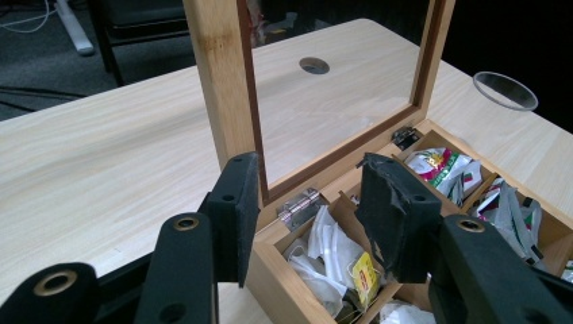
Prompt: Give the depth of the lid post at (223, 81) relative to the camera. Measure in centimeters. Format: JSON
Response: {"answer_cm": 12.8}

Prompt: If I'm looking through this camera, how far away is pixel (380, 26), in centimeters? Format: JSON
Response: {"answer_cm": 20.1}

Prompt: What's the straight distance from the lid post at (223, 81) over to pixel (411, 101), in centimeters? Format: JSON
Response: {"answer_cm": 21.4}

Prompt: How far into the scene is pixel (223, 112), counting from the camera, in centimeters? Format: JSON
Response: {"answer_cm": 13.5}

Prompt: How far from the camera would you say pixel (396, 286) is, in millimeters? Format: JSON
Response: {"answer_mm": 181}

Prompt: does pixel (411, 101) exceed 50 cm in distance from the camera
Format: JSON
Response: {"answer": false}

